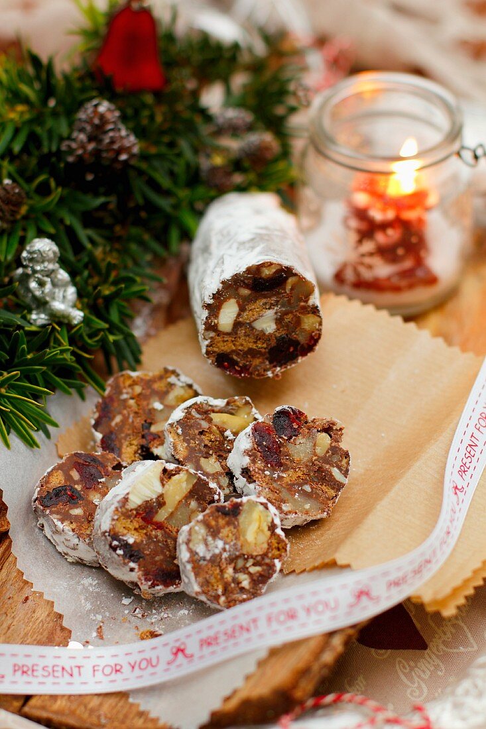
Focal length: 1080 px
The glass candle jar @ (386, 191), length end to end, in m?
~0.104 meters
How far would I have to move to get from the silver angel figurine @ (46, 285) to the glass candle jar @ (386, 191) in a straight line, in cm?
~14.8 centimeters
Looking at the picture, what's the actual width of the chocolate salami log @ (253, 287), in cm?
~4.8 centimeters
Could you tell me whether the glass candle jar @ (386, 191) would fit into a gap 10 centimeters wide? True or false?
True
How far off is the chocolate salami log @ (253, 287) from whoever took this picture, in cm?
~41.2 centimeters
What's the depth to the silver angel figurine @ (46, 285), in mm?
~418 millimeters
